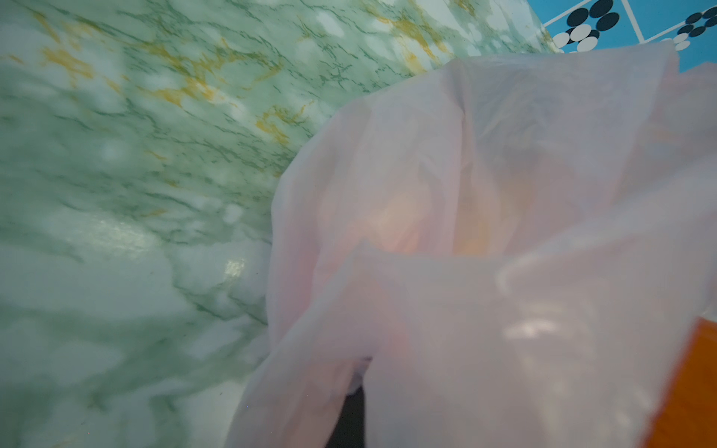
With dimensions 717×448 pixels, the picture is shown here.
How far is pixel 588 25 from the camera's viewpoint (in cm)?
36.9

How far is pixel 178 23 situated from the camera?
0.11 metres

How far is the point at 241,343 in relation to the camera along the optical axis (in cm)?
11.1

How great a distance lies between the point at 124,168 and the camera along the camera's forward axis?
9.8 cm

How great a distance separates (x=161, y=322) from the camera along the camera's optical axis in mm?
98

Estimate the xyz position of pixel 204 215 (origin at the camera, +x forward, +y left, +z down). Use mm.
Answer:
(110, 75, 3)

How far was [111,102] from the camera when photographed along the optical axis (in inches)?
3.86

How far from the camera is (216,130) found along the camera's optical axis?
11.6cm

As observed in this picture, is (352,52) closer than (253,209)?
No

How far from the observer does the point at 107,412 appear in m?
0.09

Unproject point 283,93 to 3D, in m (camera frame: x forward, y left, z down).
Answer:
(0.136, 0.049, -0.058)

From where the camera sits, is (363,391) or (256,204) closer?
(363,391)

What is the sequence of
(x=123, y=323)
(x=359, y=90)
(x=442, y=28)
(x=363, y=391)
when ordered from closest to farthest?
1. (x=363, y=391)
2. (x=123, y=323)
3. (x=359, y=90)
4. (x=442, y=28)

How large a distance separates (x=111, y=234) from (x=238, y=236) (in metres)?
0.04

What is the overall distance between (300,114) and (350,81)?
0.04 meters

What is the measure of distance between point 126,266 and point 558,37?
1.819 ft

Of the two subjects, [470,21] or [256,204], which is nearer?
[256,204]

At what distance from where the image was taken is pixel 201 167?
0.366 feet

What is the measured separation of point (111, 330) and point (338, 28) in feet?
0.58

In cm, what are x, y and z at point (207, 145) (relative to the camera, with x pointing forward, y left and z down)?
(11.4, 7.6, -2.6)

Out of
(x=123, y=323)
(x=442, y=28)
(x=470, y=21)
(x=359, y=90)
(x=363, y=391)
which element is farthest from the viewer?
(x=470, y=21)

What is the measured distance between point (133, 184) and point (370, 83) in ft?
0.45

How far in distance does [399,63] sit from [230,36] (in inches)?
4.33
